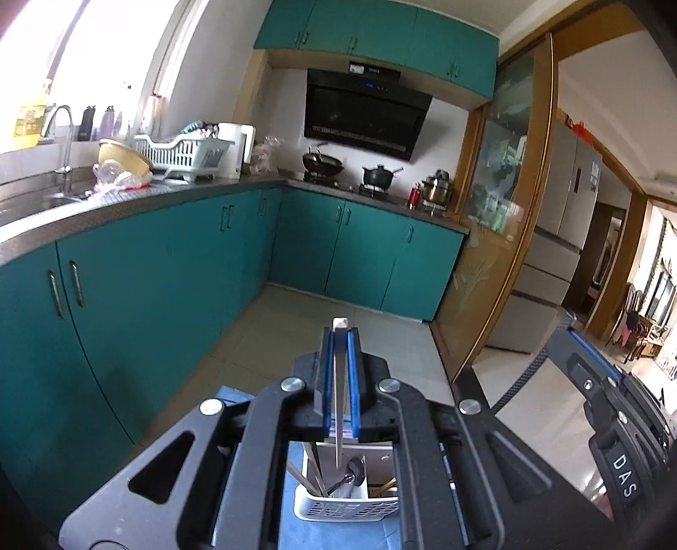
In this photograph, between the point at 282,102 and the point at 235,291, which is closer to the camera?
the point at 235,291

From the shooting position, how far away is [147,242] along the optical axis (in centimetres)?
55.3

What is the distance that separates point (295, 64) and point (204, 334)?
82.20 inches

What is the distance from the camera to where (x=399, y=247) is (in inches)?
67.20

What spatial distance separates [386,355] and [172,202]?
4.362ft

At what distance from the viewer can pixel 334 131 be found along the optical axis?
1.854m

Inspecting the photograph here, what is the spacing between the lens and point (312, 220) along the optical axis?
1.695 metres

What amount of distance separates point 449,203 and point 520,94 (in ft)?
3.709

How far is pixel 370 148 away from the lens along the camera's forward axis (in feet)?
6.259

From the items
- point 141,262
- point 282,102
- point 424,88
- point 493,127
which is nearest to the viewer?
point 141,262

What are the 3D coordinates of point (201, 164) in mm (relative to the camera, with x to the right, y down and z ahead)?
(-507, -389, 812)

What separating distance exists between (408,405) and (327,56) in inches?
82.38

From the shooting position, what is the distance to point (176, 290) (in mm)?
743

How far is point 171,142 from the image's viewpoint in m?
0.732

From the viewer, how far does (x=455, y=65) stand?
4.207 feet

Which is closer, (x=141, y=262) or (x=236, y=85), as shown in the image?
(x=141, y=262)

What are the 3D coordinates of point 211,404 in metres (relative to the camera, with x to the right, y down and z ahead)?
(-0.039, 0.041, 0.065)

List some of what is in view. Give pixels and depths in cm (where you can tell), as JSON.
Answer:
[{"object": "sink", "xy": [62, 199]}, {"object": "dish rack", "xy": [182, 152], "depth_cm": 75.6}, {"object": "glass sliding door", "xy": [499, 237]}, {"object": "blue cloth", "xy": [296, 525]}, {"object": "fridge", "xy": [567, 229]}, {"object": "pale chopstick", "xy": [337, 406]}]
